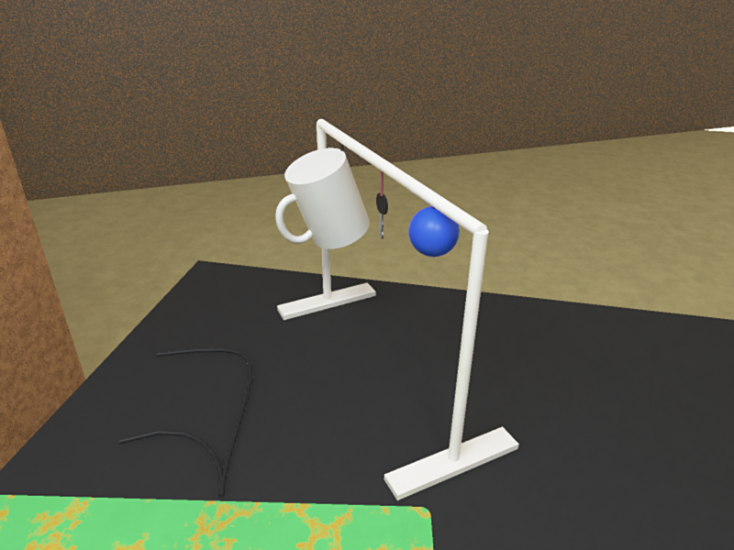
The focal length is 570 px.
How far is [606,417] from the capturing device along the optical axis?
704 mm

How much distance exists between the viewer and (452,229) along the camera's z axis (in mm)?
543

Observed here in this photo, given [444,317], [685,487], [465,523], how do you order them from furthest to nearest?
[444,317] → [685,487] → [465,523]

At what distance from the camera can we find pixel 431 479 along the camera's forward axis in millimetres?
609

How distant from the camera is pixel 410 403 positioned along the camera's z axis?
0.72m

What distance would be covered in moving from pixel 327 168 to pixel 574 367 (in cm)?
43.6

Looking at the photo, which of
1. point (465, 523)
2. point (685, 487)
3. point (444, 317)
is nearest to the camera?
point (465, 523)

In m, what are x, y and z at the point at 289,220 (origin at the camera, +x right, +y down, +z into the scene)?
(-0.392, -0.276, 2.856)

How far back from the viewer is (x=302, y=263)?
8.133ft

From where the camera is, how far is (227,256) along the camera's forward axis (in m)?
2.53

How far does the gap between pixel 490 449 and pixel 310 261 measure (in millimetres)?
1908

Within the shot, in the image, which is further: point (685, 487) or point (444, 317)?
point (444, 317)

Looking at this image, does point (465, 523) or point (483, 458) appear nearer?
point (465, 523)

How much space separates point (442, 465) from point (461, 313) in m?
0.32

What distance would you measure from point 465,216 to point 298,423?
348 millimetres

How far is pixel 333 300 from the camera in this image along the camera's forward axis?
35.73 inches

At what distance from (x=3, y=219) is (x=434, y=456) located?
87.9cm

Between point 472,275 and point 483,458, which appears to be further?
point 483,458

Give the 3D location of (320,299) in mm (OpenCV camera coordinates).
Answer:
(-75, 39, 910)

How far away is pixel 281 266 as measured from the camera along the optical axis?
245.7 centimetres

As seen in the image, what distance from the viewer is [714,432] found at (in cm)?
68.4

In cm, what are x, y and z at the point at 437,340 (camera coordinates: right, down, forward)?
(10.4, 9.7, 83.7)

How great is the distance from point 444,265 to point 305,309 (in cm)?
164.6
